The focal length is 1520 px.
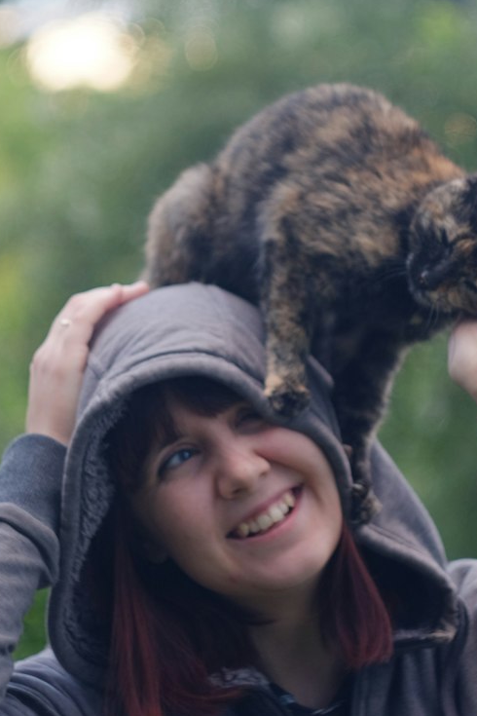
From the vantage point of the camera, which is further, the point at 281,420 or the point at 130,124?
the point at 130,124

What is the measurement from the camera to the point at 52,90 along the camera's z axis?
8.09 meters

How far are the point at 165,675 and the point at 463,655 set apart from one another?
1.45 ft

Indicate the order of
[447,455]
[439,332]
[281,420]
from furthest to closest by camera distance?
[447,455]
[439,332]
[281,420]

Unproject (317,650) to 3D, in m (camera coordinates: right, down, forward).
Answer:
(0.12, 0.44, 2.30)

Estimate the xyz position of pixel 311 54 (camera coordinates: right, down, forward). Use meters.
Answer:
(0.33, -1.34, 6.68)

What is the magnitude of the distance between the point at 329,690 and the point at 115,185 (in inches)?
198

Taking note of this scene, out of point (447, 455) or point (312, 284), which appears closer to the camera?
point (312, 284)

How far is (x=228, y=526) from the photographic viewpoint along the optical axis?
2154 mm

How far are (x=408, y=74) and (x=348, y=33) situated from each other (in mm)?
421

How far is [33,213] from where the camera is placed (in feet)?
24.8

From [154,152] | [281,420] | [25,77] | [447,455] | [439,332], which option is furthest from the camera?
[25,77]

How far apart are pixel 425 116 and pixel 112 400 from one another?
177 inches

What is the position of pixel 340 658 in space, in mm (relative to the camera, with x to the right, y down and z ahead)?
(150, 440, 2252)

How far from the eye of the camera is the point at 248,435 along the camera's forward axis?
2.20 meters

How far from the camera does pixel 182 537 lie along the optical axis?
7.21ft

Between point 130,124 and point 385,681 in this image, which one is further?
point 130,124

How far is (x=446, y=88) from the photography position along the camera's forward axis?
253 inches

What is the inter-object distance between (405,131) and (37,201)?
14.0 feet

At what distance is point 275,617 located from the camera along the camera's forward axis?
7.53 ft

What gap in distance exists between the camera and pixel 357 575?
2.26 m

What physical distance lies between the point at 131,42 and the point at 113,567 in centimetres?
542

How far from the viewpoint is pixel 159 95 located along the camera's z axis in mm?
7119
